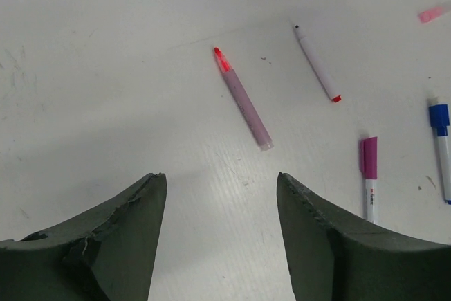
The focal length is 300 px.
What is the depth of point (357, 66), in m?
0.309
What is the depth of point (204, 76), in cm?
27.8
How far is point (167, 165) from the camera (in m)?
0.263
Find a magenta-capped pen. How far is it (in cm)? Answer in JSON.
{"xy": [369, 144], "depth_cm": 29.2}
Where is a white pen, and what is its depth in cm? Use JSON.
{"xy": [438, 108], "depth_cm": 31.0}
